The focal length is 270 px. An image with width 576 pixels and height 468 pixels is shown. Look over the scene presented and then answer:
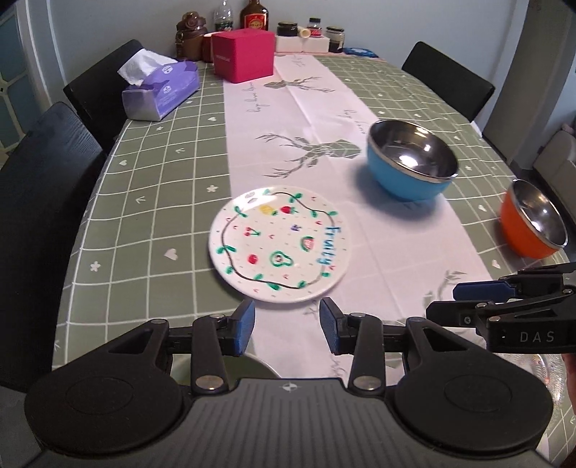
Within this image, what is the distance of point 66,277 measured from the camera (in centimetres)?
23.8

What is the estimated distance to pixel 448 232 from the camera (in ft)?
1.021

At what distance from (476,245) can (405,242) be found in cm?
11.6

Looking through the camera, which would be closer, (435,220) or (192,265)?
(192,265)

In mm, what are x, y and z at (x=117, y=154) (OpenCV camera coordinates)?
(-289, -144, 369)

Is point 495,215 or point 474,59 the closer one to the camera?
point 495,215

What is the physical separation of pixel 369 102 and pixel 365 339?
0.580 metres

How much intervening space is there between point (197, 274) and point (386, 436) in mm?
244

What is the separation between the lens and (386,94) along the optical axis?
567 mm

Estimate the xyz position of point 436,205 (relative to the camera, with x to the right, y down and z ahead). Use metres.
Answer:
(0.208, -0.050, 0.338)

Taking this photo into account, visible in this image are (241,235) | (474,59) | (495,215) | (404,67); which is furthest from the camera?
(474,59)

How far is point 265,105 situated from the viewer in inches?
18.71

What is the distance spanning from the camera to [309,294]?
24.1 cm

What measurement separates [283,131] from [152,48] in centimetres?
72.7

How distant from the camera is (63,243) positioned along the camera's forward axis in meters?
0.279

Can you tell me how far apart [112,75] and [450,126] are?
31.34 inches

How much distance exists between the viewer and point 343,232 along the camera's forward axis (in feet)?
0.940

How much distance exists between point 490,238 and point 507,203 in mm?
58

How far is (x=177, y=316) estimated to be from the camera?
22.9cm

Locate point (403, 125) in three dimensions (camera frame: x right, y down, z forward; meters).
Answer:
(0.164, -0.165, 0.336)

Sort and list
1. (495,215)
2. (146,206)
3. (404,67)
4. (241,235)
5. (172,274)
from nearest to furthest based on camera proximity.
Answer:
(172,274) → (241,235) → (146,206) → (495,215) → (404,67)

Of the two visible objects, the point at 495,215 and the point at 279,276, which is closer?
the point at 279,276

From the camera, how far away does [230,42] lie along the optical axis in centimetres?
46.5
